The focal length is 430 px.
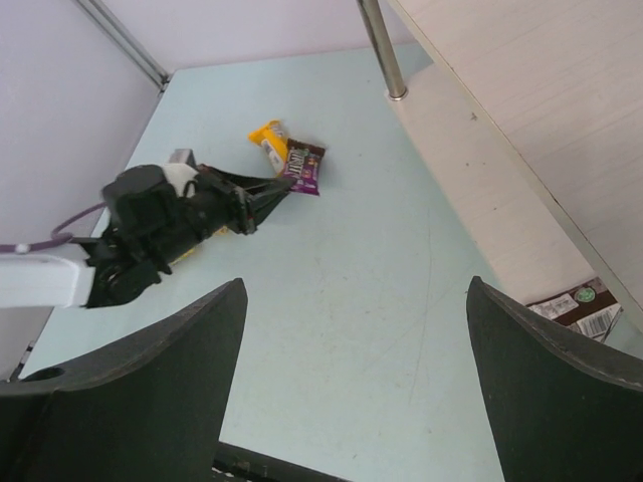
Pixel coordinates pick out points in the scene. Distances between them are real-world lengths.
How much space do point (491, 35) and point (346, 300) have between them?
0.411 metres

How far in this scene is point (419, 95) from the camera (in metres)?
0.621

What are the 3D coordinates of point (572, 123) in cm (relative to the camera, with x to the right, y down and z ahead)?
(12.1, -5.7, 19.9)

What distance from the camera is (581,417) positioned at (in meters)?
0.072

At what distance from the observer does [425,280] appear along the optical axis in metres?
0.562

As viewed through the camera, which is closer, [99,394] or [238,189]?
[99,394]

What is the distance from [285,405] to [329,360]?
79 millimetres

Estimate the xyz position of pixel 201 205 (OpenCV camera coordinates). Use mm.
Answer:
(-150, -45, 561)

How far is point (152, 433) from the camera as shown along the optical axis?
0.271 feet

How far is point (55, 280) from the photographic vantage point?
18.02 inches

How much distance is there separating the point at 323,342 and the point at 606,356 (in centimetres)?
51.9

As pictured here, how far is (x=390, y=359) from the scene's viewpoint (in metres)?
0.536

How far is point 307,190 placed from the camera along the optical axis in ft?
2.094

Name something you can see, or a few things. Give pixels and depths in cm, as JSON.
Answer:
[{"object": "dark brown candy bag", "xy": [578, 307], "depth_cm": 39.9}]

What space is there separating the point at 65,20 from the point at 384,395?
0.917m

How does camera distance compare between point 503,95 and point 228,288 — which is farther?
point 503,95

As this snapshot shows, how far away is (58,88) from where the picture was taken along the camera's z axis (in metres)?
0.881

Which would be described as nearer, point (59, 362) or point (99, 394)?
point (99, 394)
